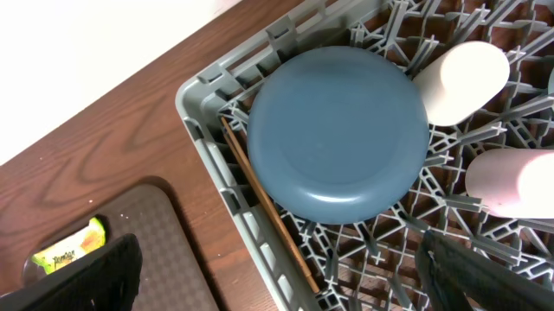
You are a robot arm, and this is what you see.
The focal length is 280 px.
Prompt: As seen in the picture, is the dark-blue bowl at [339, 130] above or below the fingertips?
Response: The dark-blue bowl at [339, 130] appears above the fingertips in the picture.

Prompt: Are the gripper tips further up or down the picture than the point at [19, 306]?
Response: The gripper tips are further up in the picture.

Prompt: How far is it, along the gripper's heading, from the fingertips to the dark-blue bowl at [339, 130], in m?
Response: Roughly 0.185 metres.

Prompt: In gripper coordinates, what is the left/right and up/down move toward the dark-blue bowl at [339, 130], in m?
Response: Go 0.062 metres right and 0.020 metres down.

